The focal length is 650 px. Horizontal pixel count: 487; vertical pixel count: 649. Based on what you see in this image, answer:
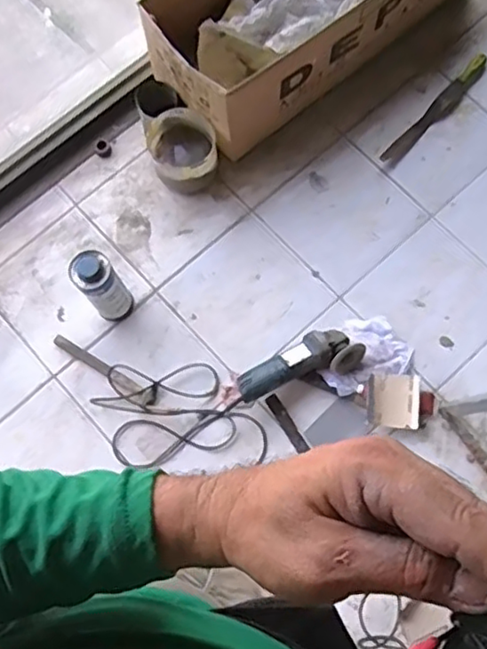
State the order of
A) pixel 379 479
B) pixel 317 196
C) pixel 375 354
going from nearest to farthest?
pixel 379 479, pixel 375 354, pixel 317 196

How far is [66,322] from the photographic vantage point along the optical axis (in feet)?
5.258

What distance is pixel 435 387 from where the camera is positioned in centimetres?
149.1

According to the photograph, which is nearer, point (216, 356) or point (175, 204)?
point (216, 356)

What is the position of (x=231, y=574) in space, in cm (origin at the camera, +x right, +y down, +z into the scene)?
(-1.2, 23.6, 59.1)

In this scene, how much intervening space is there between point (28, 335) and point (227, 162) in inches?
25.88

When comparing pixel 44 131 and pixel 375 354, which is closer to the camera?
pixel 375 354

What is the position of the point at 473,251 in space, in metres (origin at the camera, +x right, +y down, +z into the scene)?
(0.579, -0.181, 1.629)

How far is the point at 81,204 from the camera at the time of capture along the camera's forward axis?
170.3 centimetres

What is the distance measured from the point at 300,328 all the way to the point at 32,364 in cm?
66.4

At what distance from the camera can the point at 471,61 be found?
1758mm

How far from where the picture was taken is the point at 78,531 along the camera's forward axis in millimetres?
301

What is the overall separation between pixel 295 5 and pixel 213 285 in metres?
0.669

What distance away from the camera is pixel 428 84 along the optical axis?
173.8cm

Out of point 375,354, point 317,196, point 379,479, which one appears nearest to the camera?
point 379,479

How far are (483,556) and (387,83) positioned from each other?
167.8cm

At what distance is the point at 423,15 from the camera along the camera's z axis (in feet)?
5.778

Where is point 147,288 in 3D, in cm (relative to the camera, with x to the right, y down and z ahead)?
(-23.7, -8.4, 161.1)

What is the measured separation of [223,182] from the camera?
66.07 inches

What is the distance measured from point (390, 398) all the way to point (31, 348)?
2.874 ft

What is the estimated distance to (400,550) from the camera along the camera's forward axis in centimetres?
25.0

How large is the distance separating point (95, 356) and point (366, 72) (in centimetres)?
100.5

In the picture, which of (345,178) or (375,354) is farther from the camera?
(345,178)
